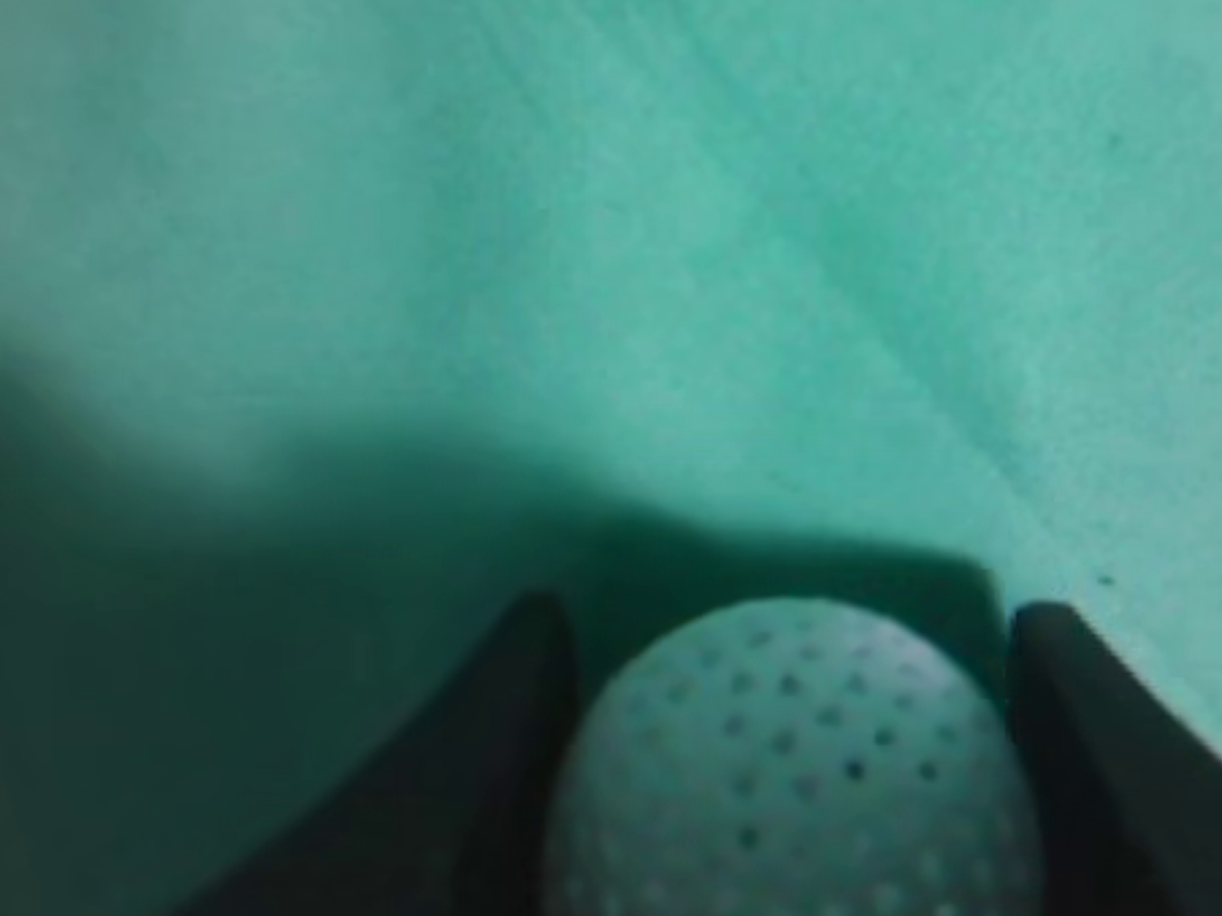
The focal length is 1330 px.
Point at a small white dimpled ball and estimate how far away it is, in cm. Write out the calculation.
Pixel: (797, 814)
Edge pixels: (556, 800), (1030, 800)
Size in the image = 1030 − 556 = 474 px
Physical size ≈ 3.6 cm
Depth = focal length × physical size ÷ size in the image = 1330 × 3.6 ÷ 474 = 10.1 cm
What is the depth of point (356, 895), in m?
0.072
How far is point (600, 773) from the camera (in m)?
0.106
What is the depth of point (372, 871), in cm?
7.5
